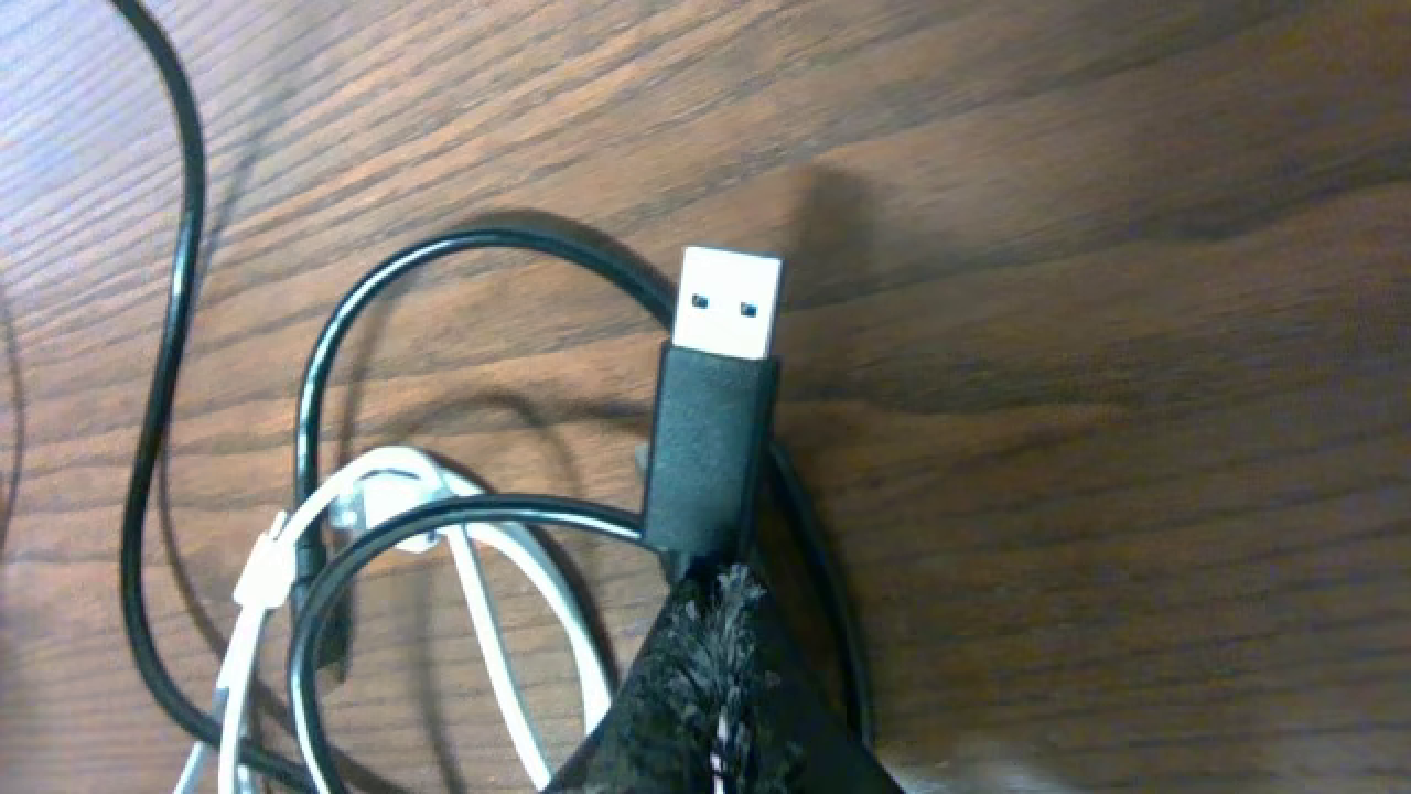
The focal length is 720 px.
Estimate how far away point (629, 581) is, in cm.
12.5
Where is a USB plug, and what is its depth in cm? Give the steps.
Pixel: (717, 382)
Endpoints: (692, 559), (736, 252)
Apparent size = √((736 - 692)² + (559 - 252)²) = 310 px
Physical size ≈ 3.9 cm
Depth = focal length · physical size / apparent size = 720 · 3.9 / 310 = 9.1 cm
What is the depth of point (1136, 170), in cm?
9.7
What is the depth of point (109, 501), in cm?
19.4
